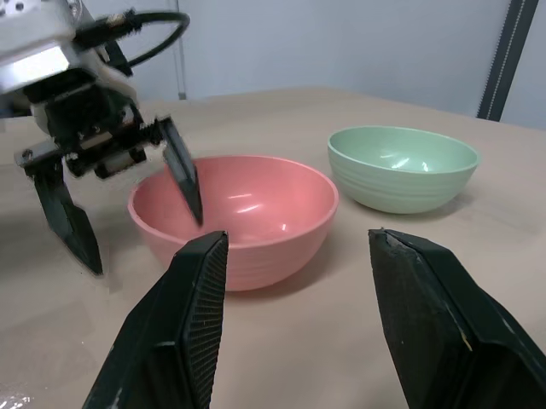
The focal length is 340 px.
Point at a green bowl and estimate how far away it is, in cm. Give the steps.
Pixel: (414, 185)
Opposite edges: (330, 164), (469, 177)
Size in pixels = √((469 - 330)² + (177 - 164)²) = 140 px
Actual size ≈ 10.9 cm
Distance from the camera = focal length · actual size / size in pixels = 340 · 10.9 / 140 = 26.5 cm
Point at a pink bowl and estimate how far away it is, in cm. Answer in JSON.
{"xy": [274, 204], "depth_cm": 26.8}
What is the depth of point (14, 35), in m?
0.129
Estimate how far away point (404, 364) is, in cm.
7.5
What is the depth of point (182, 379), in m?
0.061
